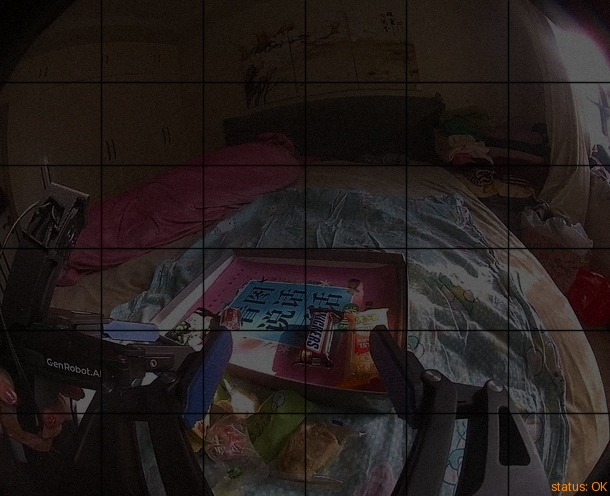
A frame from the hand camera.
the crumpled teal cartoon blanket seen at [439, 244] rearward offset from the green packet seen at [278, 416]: 0.25 m.
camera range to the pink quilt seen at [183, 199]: 0.68 m.
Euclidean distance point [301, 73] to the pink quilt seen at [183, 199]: 2.04 m.
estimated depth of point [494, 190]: 1.04 m.
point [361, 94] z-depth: 1.68 m.
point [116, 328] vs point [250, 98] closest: Point [116, 328].
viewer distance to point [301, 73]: 1.74 m.
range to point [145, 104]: 1.73 m.
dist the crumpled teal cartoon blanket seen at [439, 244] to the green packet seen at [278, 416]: 0.42 m.
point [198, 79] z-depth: 2.00 m.
